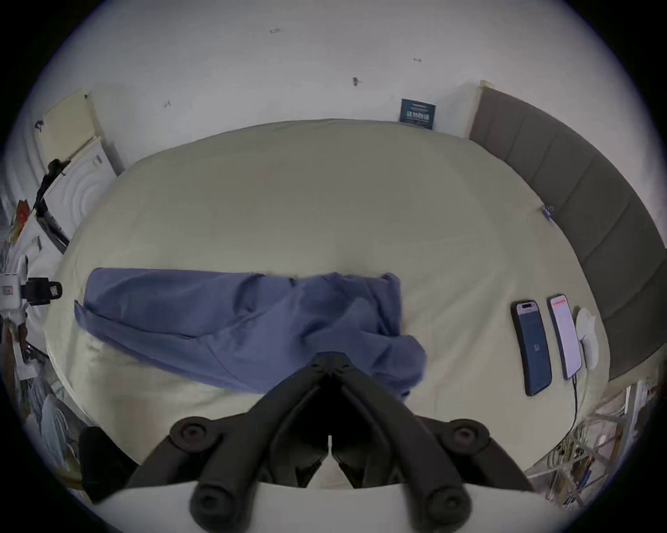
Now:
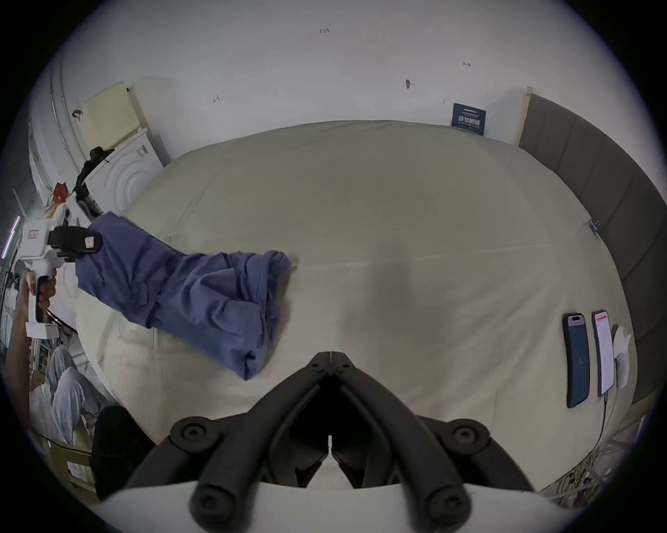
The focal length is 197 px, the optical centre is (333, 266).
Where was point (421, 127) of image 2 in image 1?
[367, 125]
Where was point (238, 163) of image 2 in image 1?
[183, 171]
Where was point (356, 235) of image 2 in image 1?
[284, 240]
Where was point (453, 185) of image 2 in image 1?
[389, 181]
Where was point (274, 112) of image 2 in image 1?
[223, 115]
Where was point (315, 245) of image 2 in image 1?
[245, 252]
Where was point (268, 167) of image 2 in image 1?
[209, 175]
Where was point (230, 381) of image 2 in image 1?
[178, 389]
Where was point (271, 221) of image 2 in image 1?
[207, 231]
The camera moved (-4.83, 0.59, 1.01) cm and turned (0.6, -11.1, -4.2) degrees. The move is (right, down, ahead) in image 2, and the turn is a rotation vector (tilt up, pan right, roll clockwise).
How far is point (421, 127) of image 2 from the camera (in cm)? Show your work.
Same point in image 1: (367, 125)
Lens distortion: too large to triangulate
Estimated depth ≈ 60.8 cm
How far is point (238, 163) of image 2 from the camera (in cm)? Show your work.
Same point in image 1: (183, 171)
Lens distortion: too large to triangulate
Estimated depth ≈ 54.8 cm
